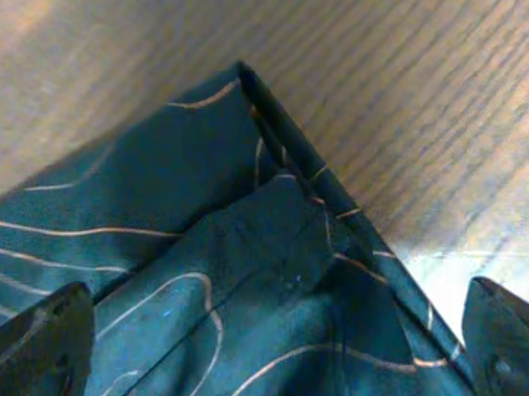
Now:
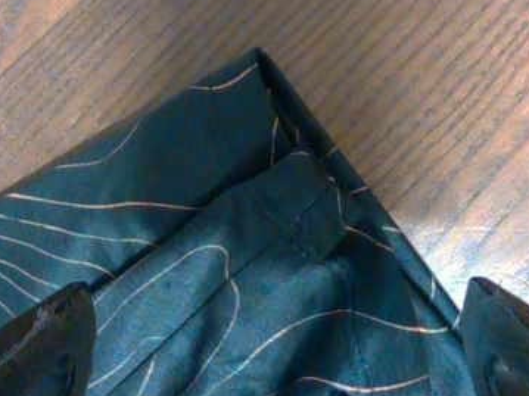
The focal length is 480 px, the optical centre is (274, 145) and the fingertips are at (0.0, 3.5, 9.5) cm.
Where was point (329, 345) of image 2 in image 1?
[318, 382]
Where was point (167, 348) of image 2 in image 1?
[146, 383]
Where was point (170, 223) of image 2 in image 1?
[147, 250]
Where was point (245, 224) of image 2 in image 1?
[227, 251]
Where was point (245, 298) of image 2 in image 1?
[228, 330]
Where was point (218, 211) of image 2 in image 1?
[199, 237]
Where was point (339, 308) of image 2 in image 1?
[329, 341]
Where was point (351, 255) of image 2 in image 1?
[342, 285]
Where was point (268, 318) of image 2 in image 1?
[254, 352]
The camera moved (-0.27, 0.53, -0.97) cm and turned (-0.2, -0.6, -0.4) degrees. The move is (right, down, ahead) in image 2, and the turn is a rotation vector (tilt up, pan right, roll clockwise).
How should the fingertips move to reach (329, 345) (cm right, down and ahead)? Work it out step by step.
In image 1: (318, 382)
Lens distortion: small
With the camera's turn undone = (318, 382) rotated by (0.2, 0.6, 0.4) degrees = (321, 380)
Shift in y = 380 − 345 = 35 px
Pixels from centre = 380 − 145 = 235 px
Depth = (focal length × move down − pixels from centre × move ahead) ÷ shift = (480 × 0.53 − 235 × (-0.97)) ÷ 35 = (254.4 − (-227.95)) ÷ 35 = 482.35 ÷ 35 = 13.8 cm
Right of the camera = (x − centre x) × depth ÷ focal length = (329 − 274) × 13.8 ÷ 480 = 1.6 cm
Down from the camera = (y − centre y) × depth ÷ focal length = (345 − 145) × 13.8 ÷ 480 = 5.8 cm
Offset = (right, down, depth) − fingertips = (1.6, 5.8, 13.8) − (0.0, 3.5, 9.5) = (1.6, 2.3, 4.3) cm
If I closed now, would that point be between the fingertips? no
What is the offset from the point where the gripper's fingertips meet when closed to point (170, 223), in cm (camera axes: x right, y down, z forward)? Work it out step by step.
In image 1: (147, 250)
Lens distortion: small
With the camera's turn undone = (147, 250) rotated by (0.2, 0.6, 0.4) degrees = (152, 247)
Shift in y = 247 − 223 = 24 px
Pixels from centre = 247 − 145 = 102 px
Depth = (focal length × move down − pixels from centre × move ahead) ÷ shift = (480 × 0.53 − 102 × (-0.97)) ÷ 24 = (254.4 − (-98.94)) ÷ 24 = 353.34 ÷ 24 = 14.7 cm
Right of the camera = (x − centre x) × depth ÷ focal length = (170 − 274) × 14.7 ÷ 480 = -3.2 cm
Down from the camera = (y − centre y) × depth ÷ focal length = (223 − 145) × 14.7 ÷ 480 = 2.4 cm
Offset = (right, down, depth) − fingertips = (-3.2, 2.4, 14.7) − (0.0, 3.5, 9.5) = (-3.2, -1.1, 5.2) cm
If I closed now, would that point be between the fingertips? no
